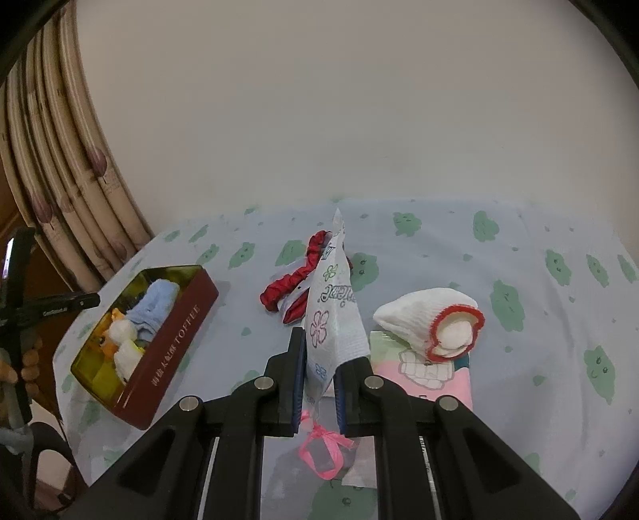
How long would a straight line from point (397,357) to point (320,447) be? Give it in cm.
Estimated: 9.6 cm.
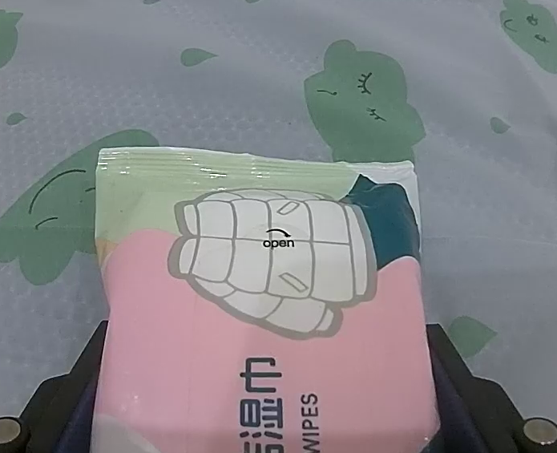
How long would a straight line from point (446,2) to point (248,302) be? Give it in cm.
Estimated: 20.5 cm.
